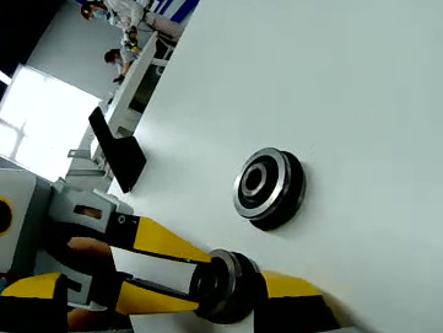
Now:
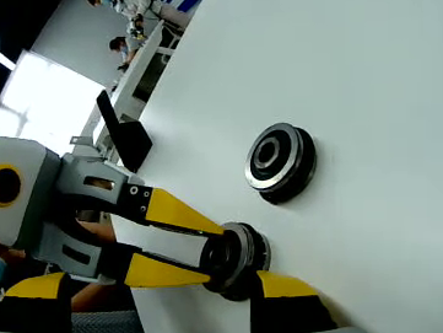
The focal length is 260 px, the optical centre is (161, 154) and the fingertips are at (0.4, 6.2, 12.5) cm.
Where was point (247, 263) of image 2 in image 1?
[235, 289]
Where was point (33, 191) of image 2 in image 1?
[25, 220]
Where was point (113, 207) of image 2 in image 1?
[102, 235]
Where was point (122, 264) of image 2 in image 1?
[112, 292]
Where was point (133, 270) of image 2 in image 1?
[123, 299]
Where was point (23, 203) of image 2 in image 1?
[15, 233]
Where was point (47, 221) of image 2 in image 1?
[39, 249]
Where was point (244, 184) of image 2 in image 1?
[233, 212]
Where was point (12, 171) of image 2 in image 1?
[3, 202]
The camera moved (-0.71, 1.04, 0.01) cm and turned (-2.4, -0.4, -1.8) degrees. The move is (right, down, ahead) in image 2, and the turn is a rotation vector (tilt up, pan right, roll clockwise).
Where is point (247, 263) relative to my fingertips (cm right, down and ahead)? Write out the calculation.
Match in image 1: (235, 289)
Lens distortion: too large to triangulate
Estimated depth ≈ 11.5 cm
Right of the camera ≈ 4.3 cm
Down from the camera ≈ 5.4 cm
Offset = (right, down, depth) - fingertips = (4.3, 5.4, 11.5) - (0.4, 6.2, 12.5) = (3.9, -0.8, -1.0) cm
Between the fingers? maybe
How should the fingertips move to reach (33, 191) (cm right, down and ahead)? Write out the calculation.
Match in image 1: (25, 220)
Lens distortion: too large to triangulate
Estimated depth ≈ 14.5 cm
Right of the camera ≈ -7.8 cm
Down from the camera ≈ 2.2 cm
Offset = (right, down, depth) - fingertips = (-7.8, 2.2, 14.5) - (0.4, 6.2, 12.5) = (-8.2, -4.0, 2.0) cm
Between the fingers? no
